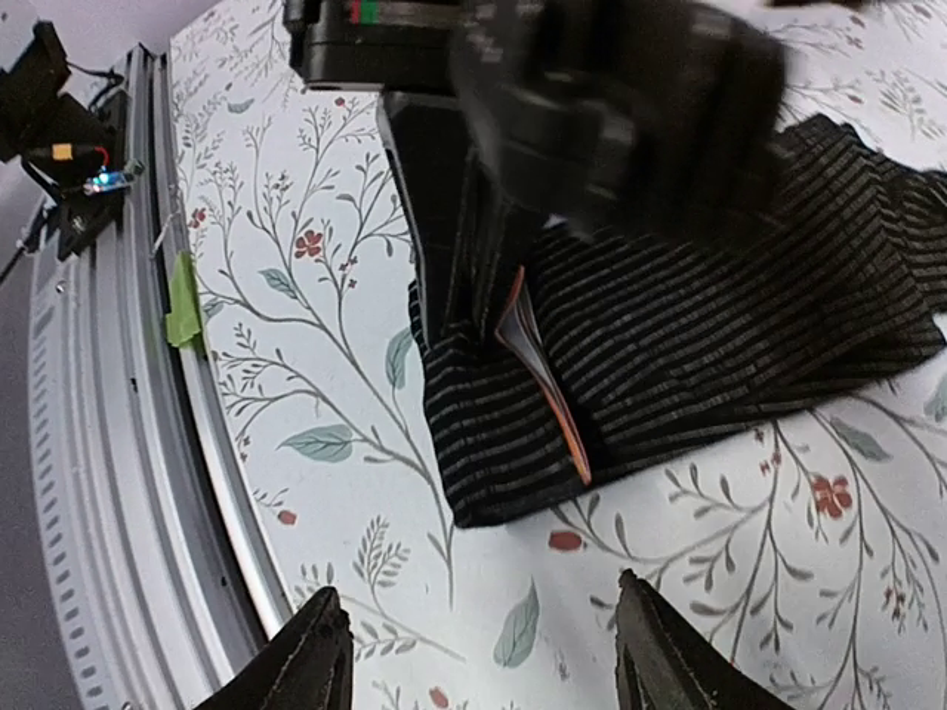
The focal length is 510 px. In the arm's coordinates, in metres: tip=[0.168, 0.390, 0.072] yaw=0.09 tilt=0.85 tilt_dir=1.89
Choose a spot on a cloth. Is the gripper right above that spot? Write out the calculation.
Cloth: pixel (678, 346)
Where the gripper would land: (531, 584)
Gap right in the picture ≈ 0.052 m
Gap up in the picture ≈ 0.069 m
Picture right, in the arm's axes = (cos(yaw), sin(yaw)) = (cos(0.09), sin(0.09)) = (0.996, 0.090)
Picture up, in the arm's axes = (-sin(yaw), cos(yaw)) = (-0.090, 0.996)
Move = gap right · picture right + gap up · picture up = 0.052 · (0.996, 0.090) + 0.069 · (-0.090, 0.996) = (0.046, 0.073) m
Goal = tip + move = (0.168, 0.390) + (0.046, 0.073) = (0.214, 0.463) m
Distance to move = √(0.046² + 0.073²) = 0.086 m
Lined up (within 0.02 m)? 0.086 ≥ 0.02, so no
